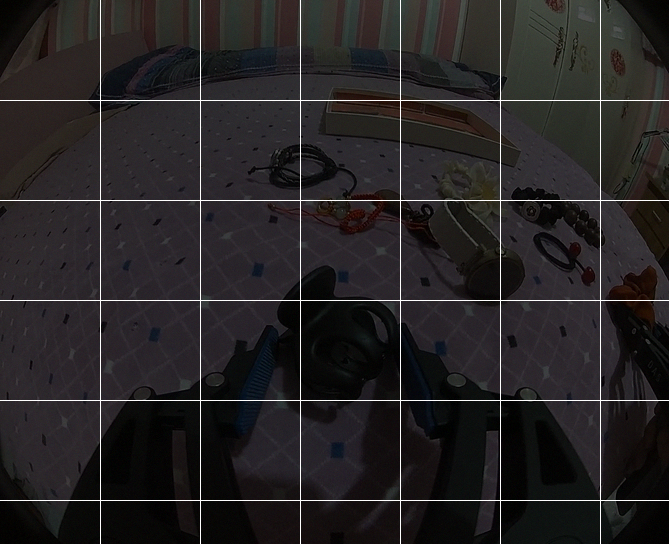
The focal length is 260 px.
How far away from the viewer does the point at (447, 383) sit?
6.9 centimeters.
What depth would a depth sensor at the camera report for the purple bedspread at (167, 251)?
15.8 centimeters.
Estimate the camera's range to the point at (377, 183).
24.0 centimeters.
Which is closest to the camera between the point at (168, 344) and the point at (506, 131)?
The point at (168, 344).
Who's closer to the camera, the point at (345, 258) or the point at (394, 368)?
The point at (394, 368).
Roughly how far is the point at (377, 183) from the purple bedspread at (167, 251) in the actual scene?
19.5 centimeters.
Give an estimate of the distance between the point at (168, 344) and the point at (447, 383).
13.4 centimeters.
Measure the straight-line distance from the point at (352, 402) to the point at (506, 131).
75.2 centimeters.
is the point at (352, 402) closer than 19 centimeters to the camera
Yes.
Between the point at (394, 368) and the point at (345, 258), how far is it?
7.7 centimeters.
